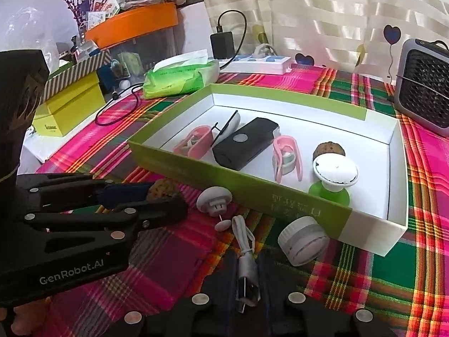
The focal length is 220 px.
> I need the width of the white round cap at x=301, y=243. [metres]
My estimate is 0.03m.
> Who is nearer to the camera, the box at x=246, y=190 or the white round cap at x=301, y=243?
The white round cap is in front.
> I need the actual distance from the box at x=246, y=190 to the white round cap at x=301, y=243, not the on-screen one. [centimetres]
Roughly 5cm.
